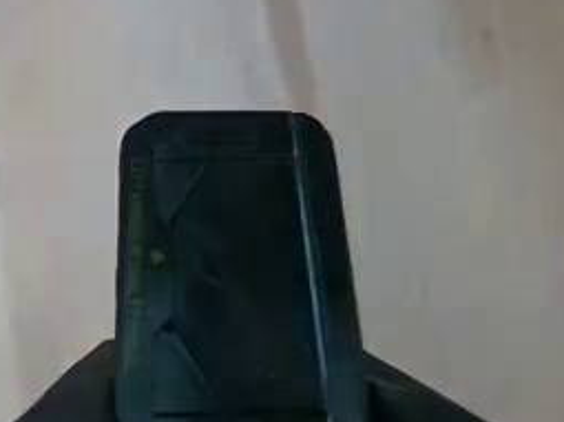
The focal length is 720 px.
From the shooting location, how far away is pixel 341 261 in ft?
0.303

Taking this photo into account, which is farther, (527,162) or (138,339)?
(527,162)

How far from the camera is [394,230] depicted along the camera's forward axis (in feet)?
0.651

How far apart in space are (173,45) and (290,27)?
0.034 metres

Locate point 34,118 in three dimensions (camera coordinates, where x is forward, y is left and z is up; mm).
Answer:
(206, 74, 28)

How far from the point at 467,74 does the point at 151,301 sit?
0.148 meters

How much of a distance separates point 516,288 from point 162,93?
0.109 metres

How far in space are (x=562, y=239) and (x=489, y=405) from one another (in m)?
0.047

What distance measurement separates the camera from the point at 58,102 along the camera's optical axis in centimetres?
20.7

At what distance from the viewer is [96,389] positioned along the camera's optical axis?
0.271ft

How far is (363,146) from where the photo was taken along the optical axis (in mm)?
204

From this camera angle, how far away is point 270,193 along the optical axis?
0.095 m

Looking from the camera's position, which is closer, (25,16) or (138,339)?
(138,339)

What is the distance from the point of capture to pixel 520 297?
194 millimetres

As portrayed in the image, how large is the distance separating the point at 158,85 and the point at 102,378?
5.36 inches

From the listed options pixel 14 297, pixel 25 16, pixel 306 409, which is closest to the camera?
pixel 306 409

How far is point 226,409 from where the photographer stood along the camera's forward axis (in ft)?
0.259

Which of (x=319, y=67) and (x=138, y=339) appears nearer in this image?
(x=138, y=339)

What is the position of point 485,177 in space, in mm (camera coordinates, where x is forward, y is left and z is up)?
(202, -53, 8)

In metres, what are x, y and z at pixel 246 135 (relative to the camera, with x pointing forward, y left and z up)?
(0.099, 0.005, 0.010)

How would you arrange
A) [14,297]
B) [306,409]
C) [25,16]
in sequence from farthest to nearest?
[25,16] → [14,297] → [306,409]

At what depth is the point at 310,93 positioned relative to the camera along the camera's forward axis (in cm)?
20.8

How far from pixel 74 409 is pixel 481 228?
144 millimetres
